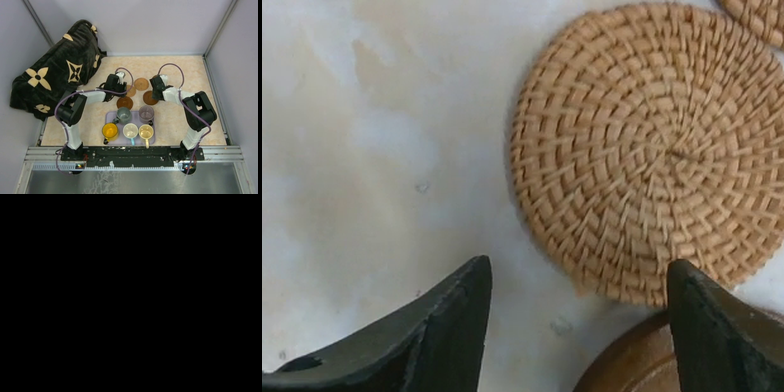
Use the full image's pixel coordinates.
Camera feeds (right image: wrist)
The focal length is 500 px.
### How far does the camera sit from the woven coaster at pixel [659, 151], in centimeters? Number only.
15.4

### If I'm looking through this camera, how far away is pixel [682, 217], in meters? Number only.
0.156

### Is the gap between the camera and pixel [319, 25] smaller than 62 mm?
Nope

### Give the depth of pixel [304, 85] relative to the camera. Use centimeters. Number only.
15.0

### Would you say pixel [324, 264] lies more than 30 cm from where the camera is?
Nope

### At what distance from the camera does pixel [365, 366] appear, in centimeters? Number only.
7.4

